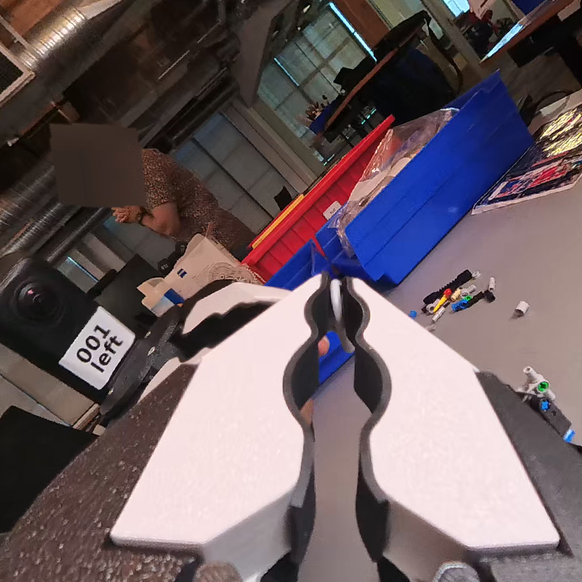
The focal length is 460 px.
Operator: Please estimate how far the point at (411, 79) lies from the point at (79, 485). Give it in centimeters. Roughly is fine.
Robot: 378 centimetres
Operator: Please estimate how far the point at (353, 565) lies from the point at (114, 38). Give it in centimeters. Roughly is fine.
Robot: 445 centimetres
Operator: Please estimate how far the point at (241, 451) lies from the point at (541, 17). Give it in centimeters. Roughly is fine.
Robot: 219 centimetres
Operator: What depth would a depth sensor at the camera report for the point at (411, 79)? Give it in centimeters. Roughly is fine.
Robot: 340 centimetres
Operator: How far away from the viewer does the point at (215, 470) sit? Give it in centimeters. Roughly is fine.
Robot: 7 centimetres
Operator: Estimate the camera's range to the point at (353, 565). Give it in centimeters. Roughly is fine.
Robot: 26 centimetres
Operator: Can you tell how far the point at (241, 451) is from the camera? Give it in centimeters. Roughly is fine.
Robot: 8 centimetres
